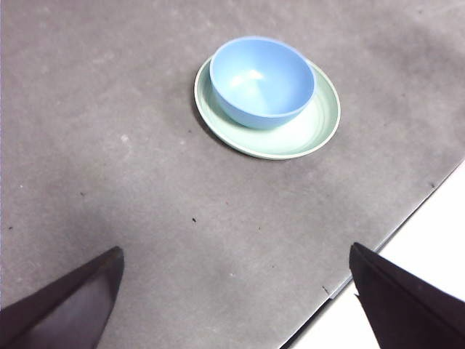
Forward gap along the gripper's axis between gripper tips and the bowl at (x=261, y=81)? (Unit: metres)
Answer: 0.383 m
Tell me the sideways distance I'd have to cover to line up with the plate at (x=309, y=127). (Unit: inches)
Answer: 3.9 in right
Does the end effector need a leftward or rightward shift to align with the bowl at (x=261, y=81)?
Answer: right
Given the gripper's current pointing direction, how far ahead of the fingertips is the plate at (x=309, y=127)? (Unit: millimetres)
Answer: 351 mm
